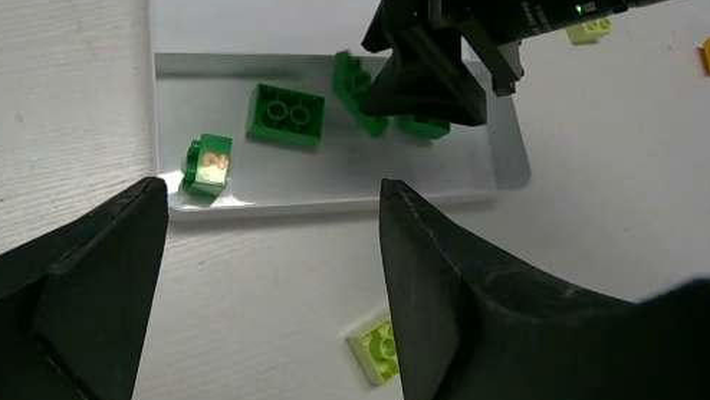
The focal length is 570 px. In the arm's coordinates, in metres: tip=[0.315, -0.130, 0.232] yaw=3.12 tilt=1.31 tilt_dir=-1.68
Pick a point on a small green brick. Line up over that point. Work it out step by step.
Small green brick: at (283, 115)
Going straight down, the gripper lands at: (170, 290)
Gap right in the picture ≈ 0.061 m
Gap up in the picture ≈ 0.110 m
Picture right, in the arm's axes = (cos(yaw), sin(yaw)) = (cos(3.12), sin(3.12)) = (-1.000, 0.022)
Picture up, in the arm's axes = (-sin(yaw), cos(yaw)) = (-0.022, -1.000)
Move = gap right × picture right + gap up × picture up = 0.061 × (-1.000, 0.022) + 0.110 × (-0.022, -1.000) = (-0.063, -0.109) m
New position = tip + move = (0.315, -0.130) + (-0.063, -0.109) = (0.252, -0.239) m
Length of the move = √((-0.063)² + (-0.109)²) = 0.126 m
Lined up before the move (within 0.02 m)? 0.126 ≥ 0.02, so no
